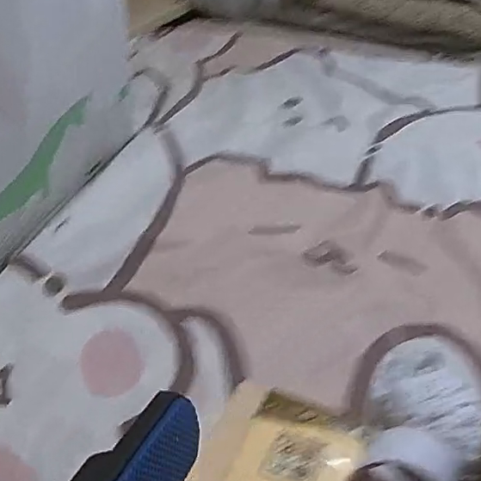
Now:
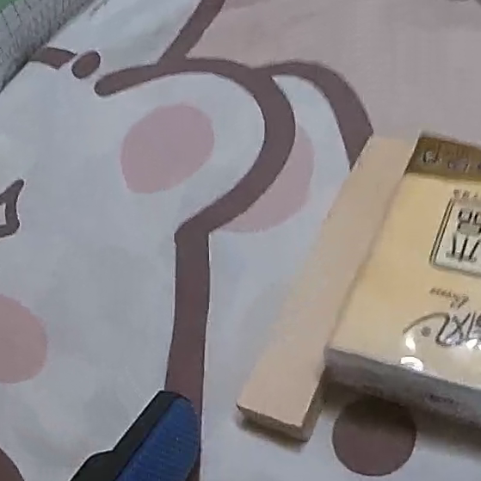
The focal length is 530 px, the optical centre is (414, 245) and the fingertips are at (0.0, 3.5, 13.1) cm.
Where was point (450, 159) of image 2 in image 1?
[282, 408]
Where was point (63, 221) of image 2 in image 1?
[42, 403]
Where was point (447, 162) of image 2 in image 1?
[280, 410]
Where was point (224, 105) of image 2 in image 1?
[150, 337]
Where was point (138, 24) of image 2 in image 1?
[91, 254]
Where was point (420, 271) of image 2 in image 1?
[255, 476]
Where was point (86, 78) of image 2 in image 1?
[54, 295]
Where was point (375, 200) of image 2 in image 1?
[238, 430]
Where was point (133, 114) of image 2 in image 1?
[88, 331]
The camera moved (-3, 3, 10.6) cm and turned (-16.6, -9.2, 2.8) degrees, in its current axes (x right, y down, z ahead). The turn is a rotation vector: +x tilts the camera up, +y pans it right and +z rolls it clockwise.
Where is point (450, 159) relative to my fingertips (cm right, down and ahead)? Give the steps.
Same point in image 1: (282, 408)
Lens distortion: too large to triangulate
Estimated depth: about 14.4 cm
Right of the camera = (x - centre x) * depth / focal length = (450 - 414) * 14.4 / 530 = 1.0 cm
Down from the camera = (y - centre y) * depth / focal length = (159 - 245) * 14.4 / 530 = -2.3 cm
From the fingertips = (right, down, depth) - fingertips = (1.0, -2.3, 14.4) - (0.0, 3.5, 13.1) = (1.0, -5.8, 1.3) cm
Between the fingers? no
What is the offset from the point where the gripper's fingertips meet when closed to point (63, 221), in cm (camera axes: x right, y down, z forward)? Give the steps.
Same point in image 1: (42, 403)
Lens distortion: too large to triangulate
Estimated depth: about 15.6 cm
Right of the camera: about -12.3 cm
Down from the camera: about -0.9 cm
From the fingertips = (right, down, depth) - fingertips = (-12.3, -0.9, 15.6) - (0.0, 3.5, 13.1) = (-12.3, -4.4, 2.5) cm
Between the fingers? no
